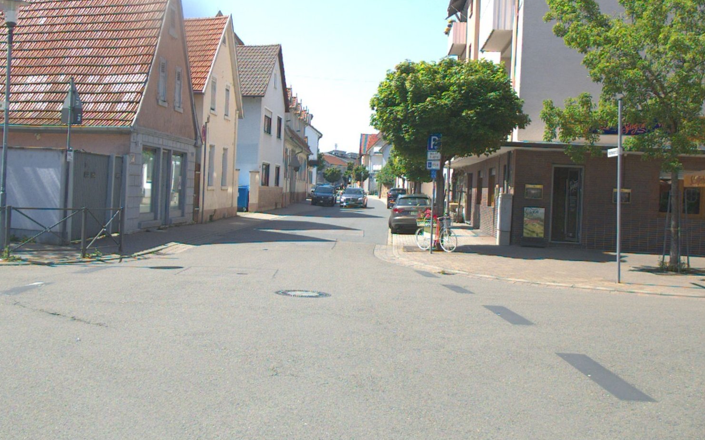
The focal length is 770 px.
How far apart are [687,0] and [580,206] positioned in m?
8.42

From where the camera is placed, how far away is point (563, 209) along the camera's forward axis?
25342 millimetres

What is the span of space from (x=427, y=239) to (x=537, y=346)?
13884 mm

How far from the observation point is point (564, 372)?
6.66m

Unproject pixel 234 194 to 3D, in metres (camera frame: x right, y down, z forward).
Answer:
(-5.22, -1.06, 33.84)

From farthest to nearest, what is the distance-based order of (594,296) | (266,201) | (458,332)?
(266,201) > (594,296) > (458,332)

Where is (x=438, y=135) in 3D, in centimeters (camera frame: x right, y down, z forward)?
(226, -213, 2037)

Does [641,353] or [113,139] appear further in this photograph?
[113,139]

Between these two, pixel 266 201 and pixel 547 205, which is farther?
pixel 266 201

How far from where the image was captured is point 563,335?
844 cm

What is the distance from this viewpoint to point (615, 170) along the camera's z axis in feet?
74.2

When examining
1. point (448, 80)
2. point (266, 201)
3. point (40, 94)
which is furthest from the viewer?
point (266, 201)

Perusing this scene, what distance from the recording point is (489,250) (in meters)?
21.3

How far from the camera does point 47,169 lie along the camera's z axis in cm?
1645

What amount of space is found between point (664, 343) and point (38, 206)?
1310 centimetres

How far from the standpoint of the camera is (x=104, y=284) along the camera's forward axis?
427 inches

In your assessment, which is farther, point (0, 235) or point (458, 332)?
point (0, 235)

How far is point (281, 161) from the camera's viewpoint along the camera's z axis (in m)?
48.3

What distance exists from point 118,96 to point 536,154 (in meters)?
12.2

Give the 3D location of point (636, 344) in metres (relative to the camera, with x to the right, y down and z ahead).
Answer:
(2.94, 1.24, 8.19)

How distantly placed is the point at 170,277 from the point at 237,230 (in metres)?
14.6

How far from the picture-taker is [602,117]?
1681cm

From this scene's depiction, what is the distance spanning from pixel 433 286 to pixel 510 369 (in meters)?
6.16
